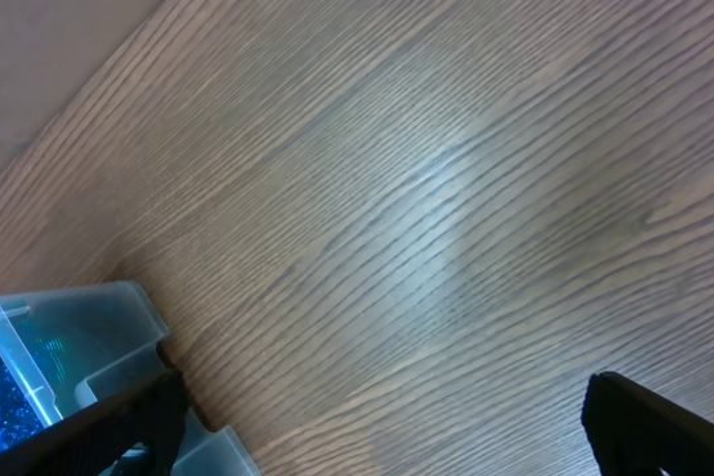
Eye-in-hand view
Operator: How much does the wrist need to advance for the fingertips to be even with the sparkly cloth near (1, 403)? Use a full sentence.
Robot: Counting only the direction the gripper points, the sparkly cloth is ahead of the jaw tips by 152 mm.
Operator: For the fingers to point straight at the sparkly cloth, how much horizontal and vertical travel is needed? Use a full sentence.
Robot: To center the sparkly cloth on the tool axis, the gripper moves 274 mm to the left and 163 mm down.
